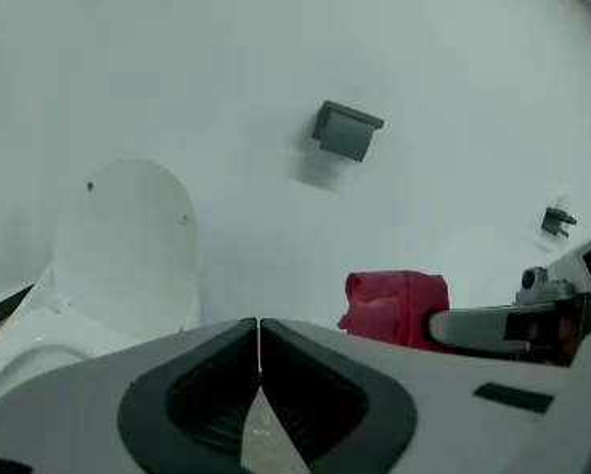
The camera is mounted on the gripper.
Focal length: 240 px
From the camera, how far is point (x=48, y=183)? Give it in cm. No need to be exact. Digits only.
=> 68
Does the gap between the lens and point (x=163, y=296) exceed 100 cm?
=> no
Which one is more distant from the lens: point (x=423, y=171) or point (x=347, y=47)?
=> point (x=423, y=171)
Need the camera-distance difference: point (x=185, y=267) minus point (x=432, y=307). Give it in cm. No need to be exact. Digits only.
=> 27
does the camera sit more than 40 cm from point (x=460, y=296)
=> yes
